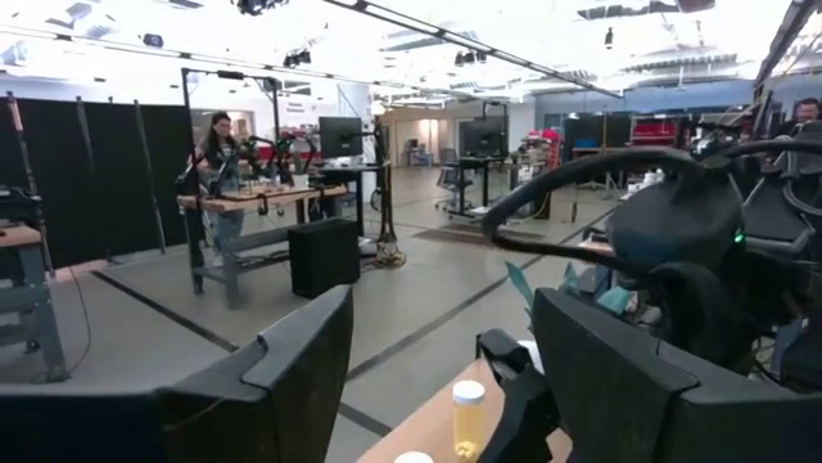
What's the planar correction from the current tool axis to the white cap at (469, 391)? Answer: 3.6 cm to the right and 18.6 cm down.
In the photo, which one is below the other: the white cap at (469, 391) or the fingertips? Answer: The white cap at (469, 391).
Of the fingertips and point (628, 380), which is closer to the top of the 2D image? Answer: The fingertips.
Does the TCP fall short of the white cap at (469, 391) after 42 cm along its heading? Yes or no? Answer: No.
